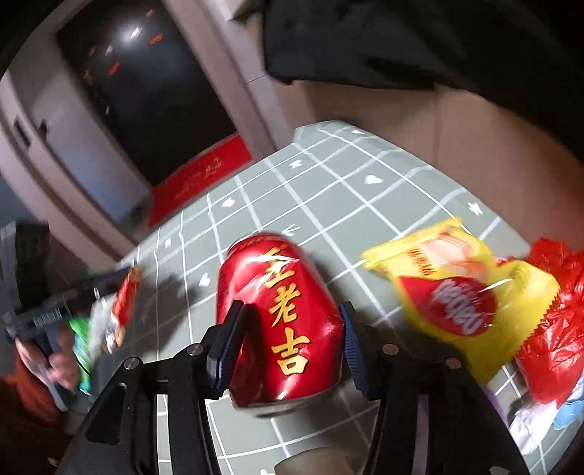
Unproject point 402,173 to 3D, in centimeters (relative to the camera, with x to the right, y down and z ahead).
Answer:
(11.2, -7.4, 19.5)

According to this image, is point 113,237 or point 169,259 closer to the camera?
point 169,259

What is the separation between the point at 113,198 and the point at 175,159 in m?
0.73

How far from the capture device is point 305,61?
0.679ft

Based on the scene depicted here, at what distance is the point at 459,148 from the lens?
146 mm

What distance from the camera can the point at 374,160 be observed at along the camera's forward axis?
22.0 centimetres

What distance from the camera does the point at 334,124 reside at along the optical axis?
0.30m

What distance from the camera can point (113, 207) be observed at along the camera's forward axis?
64.76 inches

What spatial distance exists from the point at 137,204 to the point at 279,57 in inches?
84.24

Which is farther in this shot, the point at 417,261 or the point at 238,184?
the point at 238,184

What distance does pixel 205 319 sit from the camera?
177 millimetres

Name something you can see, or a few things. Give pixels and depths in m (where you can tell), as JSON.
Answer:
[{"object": "red plastic bag", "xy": [550, 329]}, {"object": "mat", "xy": [328, 190], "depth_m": 0.218}, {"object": "red drink can", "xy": [281, 322], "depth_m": 0.100}, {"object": "yellow snack bag", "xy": [453, 296], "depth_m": 0.083}]

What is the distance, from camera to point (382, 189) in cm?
19.3

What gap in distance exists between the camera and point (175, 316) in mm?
191

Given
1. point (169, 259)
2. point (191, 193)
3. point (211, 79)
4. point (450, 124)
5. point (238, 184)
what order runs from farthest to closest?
point (191, 193), point (211, 79), point (238, 184), point (169, 259), point (450, 124)

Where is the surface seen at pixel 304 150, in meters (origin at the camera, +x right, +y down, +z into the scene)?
(0.019, -0.130, 0.281)

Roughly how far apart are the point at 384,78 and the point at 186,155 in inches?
80.24

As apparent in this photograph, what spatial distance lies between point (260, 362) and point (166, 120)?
206.8cm
